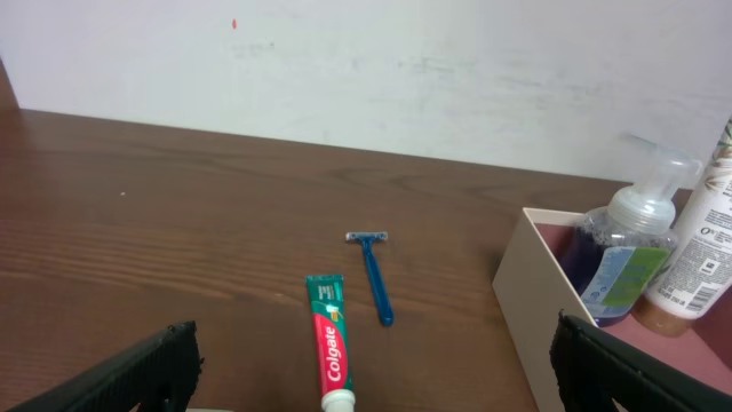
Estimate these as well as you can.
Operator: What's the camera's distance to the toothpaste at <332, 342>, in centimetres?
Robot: ~26.7 centimetres
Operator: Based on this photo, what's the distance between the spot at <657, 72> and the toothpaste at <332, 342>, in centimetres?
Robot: ~60.9 centimetres
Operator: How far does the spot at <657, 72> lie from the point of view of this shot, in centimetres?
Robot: ~54.4 centimetres
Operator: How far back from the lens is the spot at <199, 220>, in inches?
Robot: ~15.9 inches
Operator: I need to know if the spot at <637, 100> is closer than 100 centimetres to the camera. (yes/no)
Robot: Yes
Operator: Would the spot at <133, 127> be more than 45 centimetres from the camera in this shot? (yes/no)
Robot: Yes
